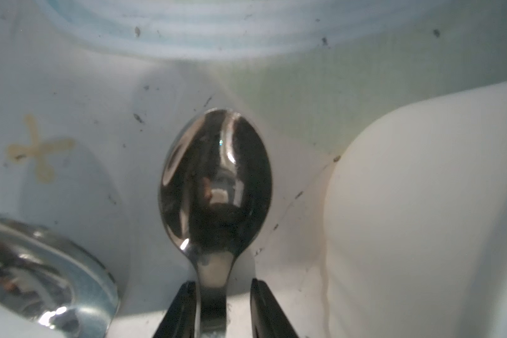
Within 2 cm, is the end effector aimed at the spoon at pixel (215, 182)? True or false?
false
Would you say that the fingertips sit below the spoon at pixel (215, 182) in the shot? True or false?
true
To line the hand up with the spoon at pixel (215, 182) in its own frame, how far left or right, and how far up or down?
0.3 cm to the left; 4.5 cm up
